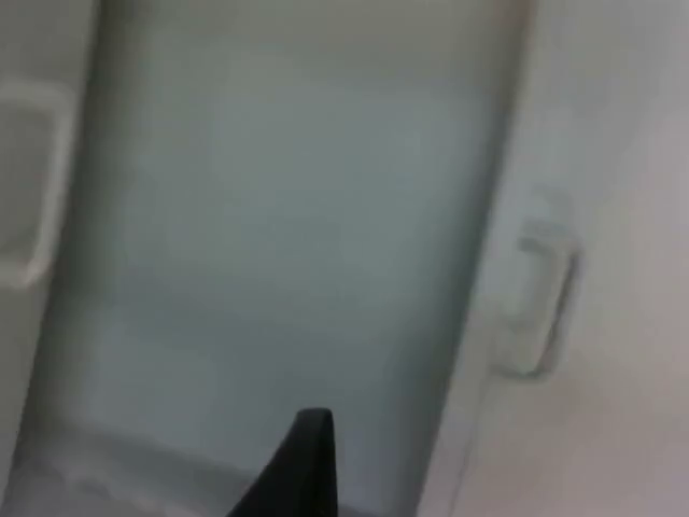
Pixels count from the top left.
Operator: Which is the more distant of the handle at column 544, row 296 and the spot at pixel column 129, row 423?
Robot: The spot at pixel column 129, row 423
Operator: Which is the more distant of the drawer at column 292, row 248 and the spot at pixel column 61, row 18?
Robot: The drawer at column 292, row 248
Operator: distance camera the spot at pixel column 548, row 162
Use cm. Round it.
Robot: 30 cm
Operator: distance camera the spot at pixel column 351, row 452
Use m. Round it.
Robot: 0.32 m
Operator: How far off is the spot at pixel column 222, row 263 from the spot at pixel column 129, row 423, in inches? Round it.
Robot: 4 in
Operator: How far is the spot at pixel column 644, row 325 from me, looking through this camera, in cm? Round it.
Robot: 29 cm
